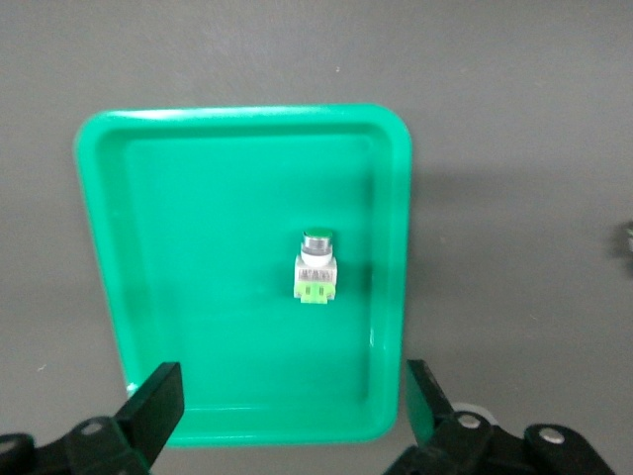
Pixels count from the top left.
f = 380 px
1. Distance, the spot at pixel (548, 41) to the spot at pixel (306, 352) (inches)?
13.8 inches
2. How far apart, point to point, are the spot at pixel (285, 384) and the spot at pixel (104, 62) (inches)?
13.4 inches
3. At what distance from the camera does the spot at pixel (254, 383) appear (inches)?
15.9 inches
4. What's the range from the camera to the spot at pixel (306, 352) (inches)?
15.5 inches
5. Calculate the distance from the spot at pixel (254, 383) to the spot at pixel (414, 104). In inches, please.
12.4 inches
6. How far does the camera sit from the spot at pixel (104, 62) (inches)?
11.9 inches
7. Which sits in front relative to the camera, the spot at pixel (548, 41) or the spot at pixel (285, 384)?
The spot at pixel (548, 41)
8. What's the camera depth reading for the spot at pixel (414, 104) (inches)?
12.5 inches
